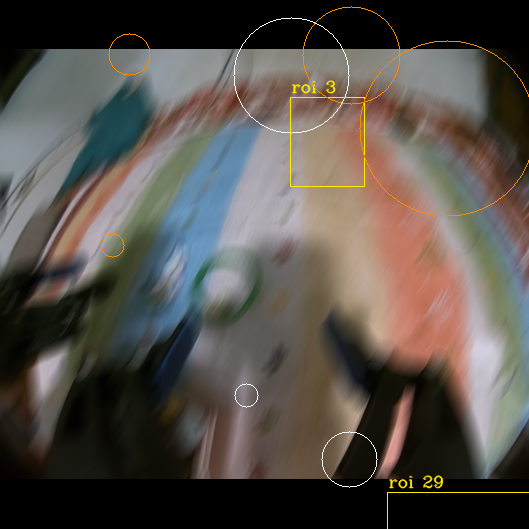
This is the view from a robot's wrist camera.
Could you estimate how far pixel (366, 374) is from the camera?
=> 0.062 metres
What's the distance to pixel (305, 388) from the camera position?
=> 0.147 metres
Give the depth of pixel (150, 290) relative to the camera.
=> 0.224 metres
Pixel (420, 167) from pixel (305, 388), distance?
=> 0.462 metres
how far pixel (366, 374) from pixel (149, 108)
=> 1.135 metres
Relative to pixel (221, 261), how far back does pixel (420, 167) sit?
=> 0.074 metres
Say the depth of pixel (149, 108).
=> 0.635 metres
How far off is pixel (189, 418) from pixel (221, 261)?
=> 0.174 metres
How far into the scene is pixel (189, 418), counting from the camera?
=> 0.140 metres
